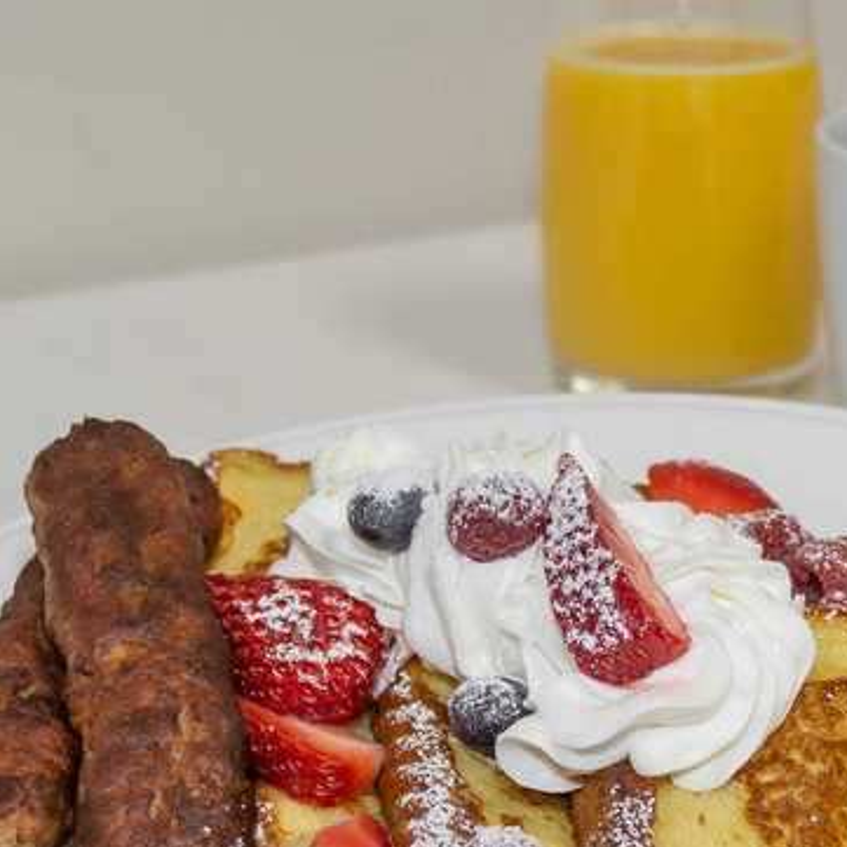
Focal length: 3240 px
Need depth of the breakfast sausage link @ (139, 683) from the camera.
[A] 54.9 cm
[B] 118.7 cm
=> [A]
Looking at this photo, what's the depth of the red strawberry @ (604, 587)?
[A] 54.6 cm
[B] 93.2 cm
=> [A]
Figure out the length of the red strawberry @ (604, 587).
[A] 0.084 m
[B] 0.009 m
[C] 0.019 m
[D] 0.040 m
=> [D]
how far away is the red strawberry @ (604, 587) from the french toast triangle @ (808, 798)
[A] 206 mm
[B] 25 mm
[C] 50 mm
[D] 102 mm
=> [C]
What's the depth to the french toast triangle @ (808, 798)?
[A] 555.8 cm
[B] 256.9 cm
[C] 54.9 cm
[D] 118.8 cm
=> [C]
